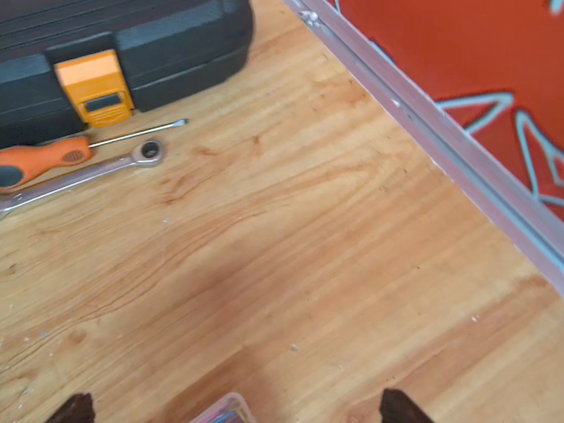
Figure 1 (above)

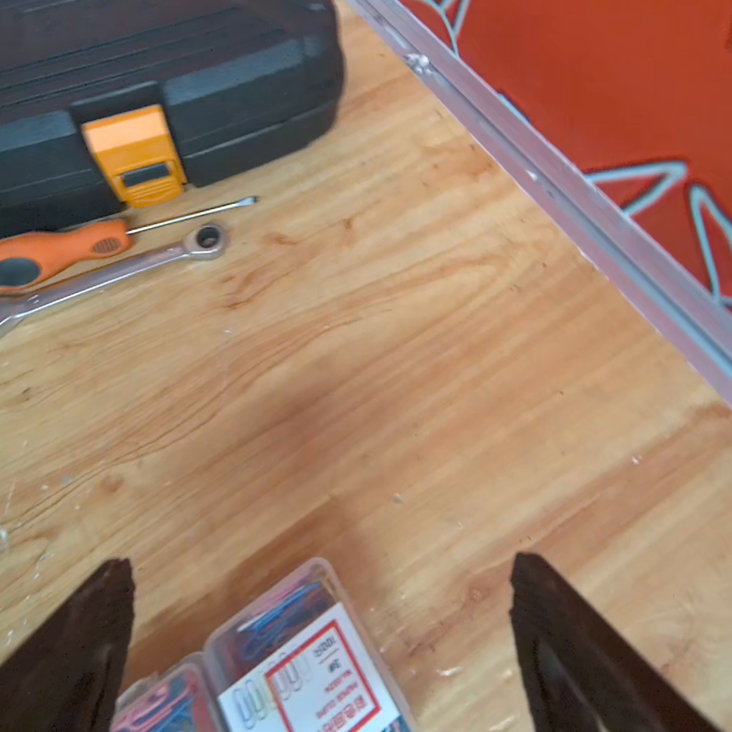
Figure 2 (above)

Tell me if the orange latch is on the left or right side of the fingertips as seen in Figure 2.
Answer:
left
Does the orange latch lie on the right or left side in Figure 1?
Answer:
left
